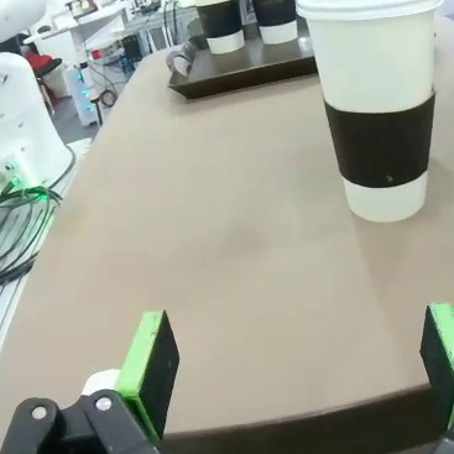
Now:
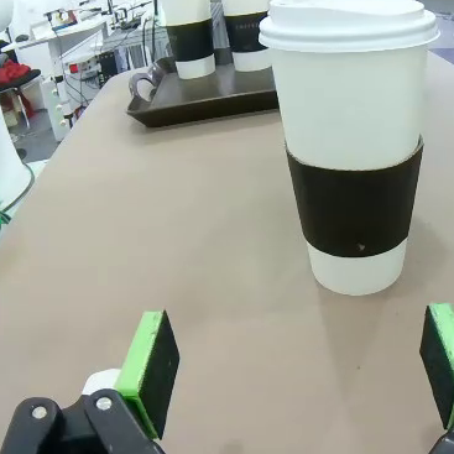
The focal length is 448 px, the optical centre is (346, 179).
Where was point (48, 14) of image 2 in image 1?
[69, 3]
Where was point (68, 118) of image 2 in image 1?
[95, 102]
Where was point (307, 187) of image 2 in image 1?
[342, 130]
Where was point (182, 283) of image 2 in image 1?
[237, 223]
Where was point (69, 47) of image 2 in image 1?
[91, 34]
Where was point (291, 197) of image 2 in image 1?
[325, 148]
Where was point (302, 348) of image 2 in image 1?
[343, 264]
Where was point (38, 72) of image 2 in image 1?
[60, 61]
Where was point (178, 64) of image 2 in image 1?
[210, 41]
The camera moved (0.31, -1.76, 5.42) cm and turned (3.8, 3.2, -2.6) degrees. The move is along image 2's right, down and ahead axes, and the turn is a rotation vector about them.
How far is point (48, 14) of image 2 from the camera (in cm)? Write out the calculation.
In image 1: (69, 3)
Lens distortion: too large to triangulate
Depth ≈ 177.8 cm
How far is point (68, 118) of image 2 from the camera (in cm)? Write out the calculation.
In image 1: (95, 102)
Lens distortion: too large to triangulate
Depth ≈ 217.8 cm
